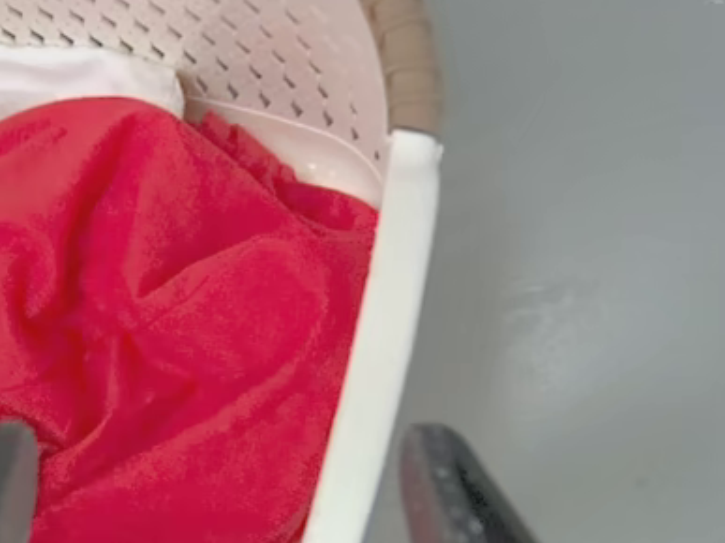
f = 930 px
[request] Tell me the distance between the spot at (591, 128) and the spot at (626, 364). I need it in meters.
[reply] About 0.085 m.
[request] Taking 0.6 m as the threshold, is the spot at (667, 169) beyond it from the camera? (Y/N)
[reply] N.
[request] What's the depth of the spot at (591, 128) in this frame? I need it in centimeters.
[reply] About 35.9 cm.
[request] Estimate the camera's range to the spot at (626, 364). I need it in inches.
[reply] About 13.5 in.
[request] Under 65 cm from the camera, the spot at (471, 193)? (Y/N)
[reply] Y.
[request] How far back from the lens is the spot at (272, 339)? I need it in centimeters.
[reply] About 28.7 cm.
